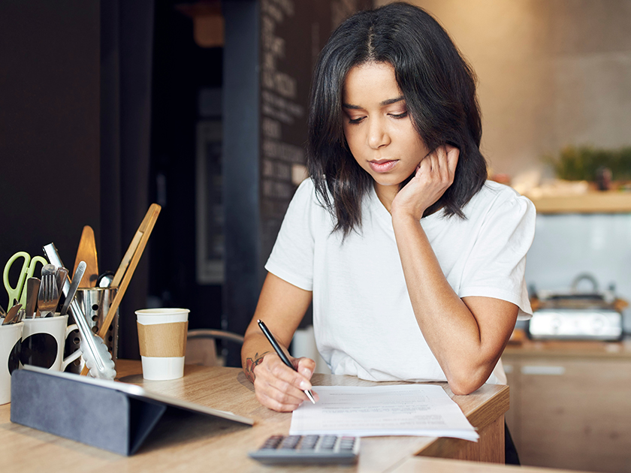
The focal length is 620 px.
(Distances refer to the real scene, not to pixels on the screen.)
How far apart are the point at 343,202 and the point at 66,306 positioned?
593 mm

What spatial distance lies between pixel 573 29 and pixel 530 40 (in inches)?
9.4

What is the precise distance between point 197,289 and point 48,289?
346 centimetres

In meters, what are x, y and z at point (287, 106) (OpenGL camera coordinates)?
(-0.12, 0.58, -2.80)

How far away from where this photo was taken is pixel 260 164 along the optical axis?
2.51 meters

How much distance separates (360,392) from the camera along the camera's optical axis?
1039 millimetres

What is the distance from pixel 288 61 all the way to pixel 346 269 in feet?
5.58

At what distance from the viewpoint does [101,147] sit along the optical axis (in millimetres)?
1689

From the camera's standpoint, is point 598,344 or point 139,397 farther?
point 598,344

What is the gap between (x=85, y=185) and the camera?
147 cm

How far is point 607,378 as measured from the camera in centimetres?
268

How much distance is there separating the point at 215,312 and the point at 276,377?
3579 mm

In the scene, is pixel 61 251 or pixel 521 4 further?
pixel 521 4

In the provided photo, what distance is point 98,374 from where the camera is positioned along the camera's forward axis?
107 centimetres

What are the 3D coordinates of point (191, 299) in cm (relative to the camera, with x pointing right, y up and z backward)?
(-87, -45, -451)

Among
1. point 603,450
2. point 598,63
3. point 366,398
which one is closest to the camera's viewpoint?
point 366,398

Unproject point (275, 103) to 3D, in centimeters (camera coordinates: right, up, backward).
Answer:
(-17, 56, -267)

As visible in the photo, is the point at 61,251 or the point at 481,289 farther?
the point at 61,251

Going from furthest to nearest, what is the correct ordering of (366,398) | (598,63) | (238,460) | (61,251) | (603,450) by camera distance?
(598,63), (603,450), (61,251), (366,398), (238,460)

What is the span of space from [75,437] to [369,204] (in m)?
0.79

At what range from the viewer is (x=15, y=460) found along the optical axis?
2.47 ft

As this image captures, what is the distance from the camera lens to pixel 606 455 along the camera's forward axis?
269cm

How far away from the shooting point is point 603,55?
3366mm
